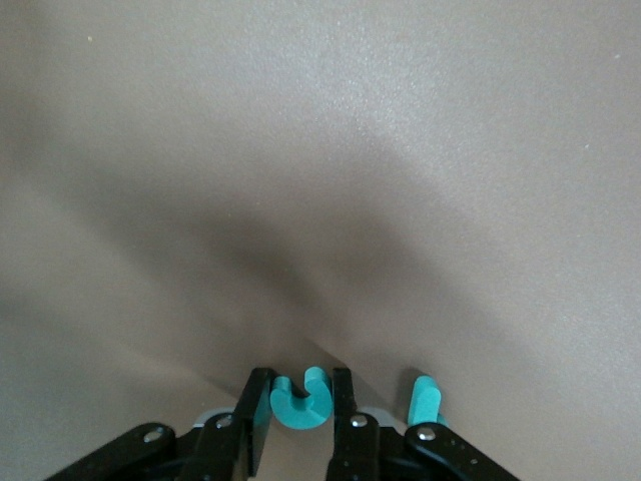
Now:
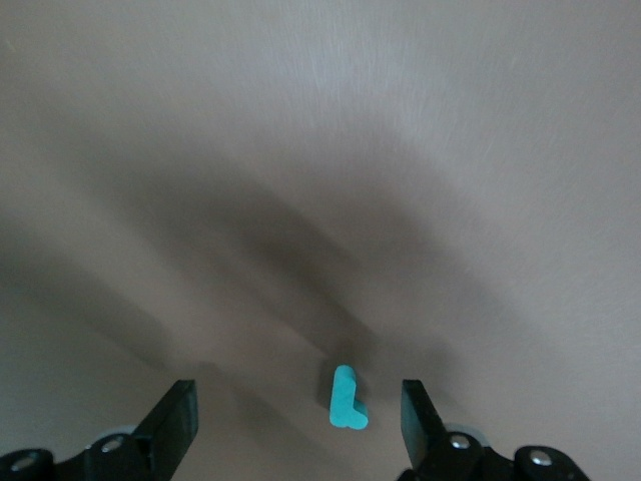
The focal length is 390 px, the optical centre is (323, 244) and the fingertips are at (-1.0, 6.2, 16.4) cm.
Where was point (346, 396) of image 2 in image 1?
[429, 409]
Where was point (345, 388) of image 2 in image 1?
[430, 401]
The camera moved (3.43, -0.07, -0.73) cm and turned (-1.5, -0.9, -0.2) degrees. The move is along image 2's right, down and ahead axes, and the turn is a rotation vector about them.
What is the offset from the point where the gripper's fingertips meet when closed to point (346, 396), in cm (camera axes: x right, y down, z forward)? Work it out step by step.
In image 1: (429, 409)
Lens distortion: small
With the camera's turn undone = (429, 409) rotated by (1.5, 0.9, 0.2) degrees = (434, 398)
Disparity in x = 434 - 346 = 88 px
Pixels from centre = 434 - 323 = 111 px
Depth = (focal length * move right - pixels from centre * move ahead) / disparity = (390 * 3.43 - 111 * (-0.73)) / 88 = (1337.7 - (-81.03)) / 88 = 1418.73 / 88 = 16.1 cm
Right of the camera = (x - centre x) * depth / focal length = (346 - 323) * 16.1 / 390 = 0.9 cm
Down from the camera = (y - centre y) * depth / focal length = (396 - 244) * 16.1 / 390 = 6.3 cm
Offset = (right, down, depth) - fingertips = (0.9, 6.3, 16.1) - (-1.0, 6.2, 16.4) = (1.9, 0.1, -0.3) cm
If I closed now, would that point be between the fingertips? yes
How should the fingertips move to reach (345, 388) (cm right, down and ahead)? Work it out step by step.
In image 1: (430, 401)
Lens distortion: small
With the camera's turn undone = (430, 401) rotated by (1.5, 0.9, 0.2) degrees = (435, 390)
Disparity in x = 435 - 345 = 90 px
Pixels from centre = 435 - 323 = 112 px
Depth = (focal length * move right - pixels from centre * move ahead) / disparity = (390 * 3.43 - 112 * (-0.73)) / 90 = (1337.7 - (-81.76)) / 90 = 1419.46 / 90 = 15.8 cm
Right of the camera = (x - centre x) * depth / focal length = (345 - 323) * 15.8 / 390 = 0.9 cm
Down from the camera = (y - centre y) * depth / focal length = (388 - 244) * 15.8 / 390 = 5.8 cm
Offset = (right, down, depth) - fingertips = (0.9, 5.8, 15.8) - (-1.0, 6.2, 16.4) = (1.9, -0.4, -0.6) cm
If I closed now, would that point be between the fingertips? yes
